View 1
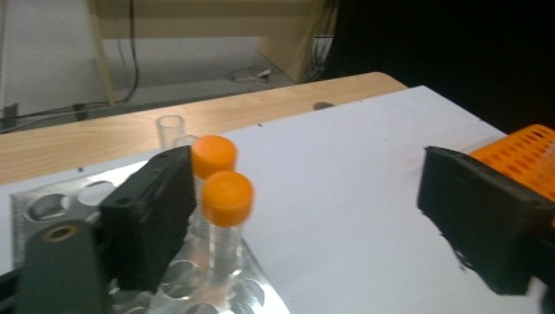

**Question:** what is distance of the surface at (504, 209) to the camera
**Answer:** Around 0.066 meters.

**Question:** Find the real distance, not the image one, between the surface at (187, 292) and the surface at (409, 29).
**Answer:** ~1.376 meters

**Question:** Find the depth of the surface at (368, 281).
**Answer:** 0.234 meters, roughly.

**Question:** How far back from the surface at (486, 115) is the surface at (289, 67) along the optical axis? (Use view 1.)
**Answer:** The surface at (289, 67) is 0.945 meters farther back.

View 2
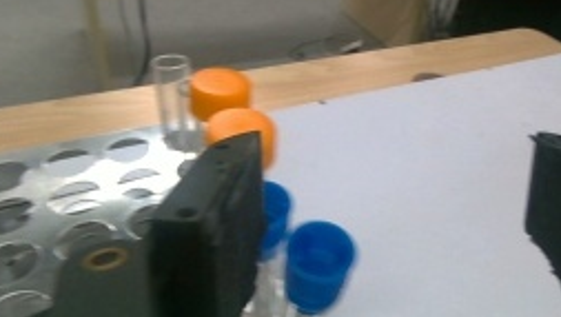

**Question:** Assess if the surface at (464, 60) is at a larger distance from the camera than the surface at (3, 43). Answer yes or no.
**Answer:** No

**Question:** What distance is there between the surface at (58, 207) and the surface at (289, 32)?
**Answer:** roughly 2.032 meters

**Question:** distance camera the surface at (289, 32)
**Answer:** It's about 2.138 meters away.

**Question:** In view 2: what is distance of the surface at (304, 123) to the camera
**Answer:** It's roughly 0.376 meters from the lens.

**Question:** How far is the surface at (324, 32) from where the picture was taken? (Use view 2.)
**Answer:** The depth is 2.143 meters.

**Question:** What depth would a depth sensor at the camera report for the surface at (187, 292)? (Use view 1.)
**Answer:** Roughly 0.134 meters.

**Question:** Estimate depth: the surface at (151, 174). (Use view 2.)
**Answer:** Close to 0.210 meters.

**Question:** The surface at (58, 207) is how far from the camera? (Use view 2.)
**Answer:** Close to 0.194 meters.

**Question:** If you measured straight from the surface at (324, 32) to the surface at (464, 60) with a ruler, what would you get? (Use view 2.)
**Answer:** Just about 1.676 meters.

